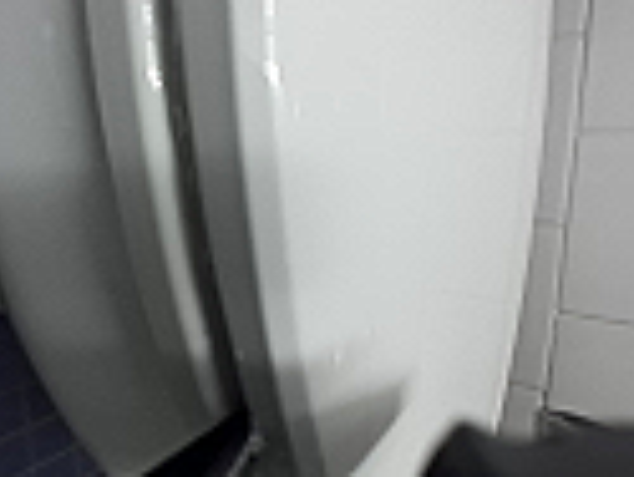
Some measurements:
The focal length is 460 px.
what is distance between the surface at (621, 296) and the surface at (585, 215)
83 mm
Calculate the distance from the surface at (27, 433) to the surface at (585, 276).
587 mm
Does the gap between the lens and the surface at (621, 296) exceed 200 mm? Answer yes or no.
Yes
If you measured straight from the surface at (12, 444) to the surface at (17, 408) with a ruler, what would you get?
36 mm
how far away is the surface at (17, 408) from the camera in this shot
453 mm
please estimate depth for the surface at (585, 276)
442 mm
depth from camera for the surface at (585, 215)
435 mm
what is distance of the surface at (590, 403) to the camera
454 mm
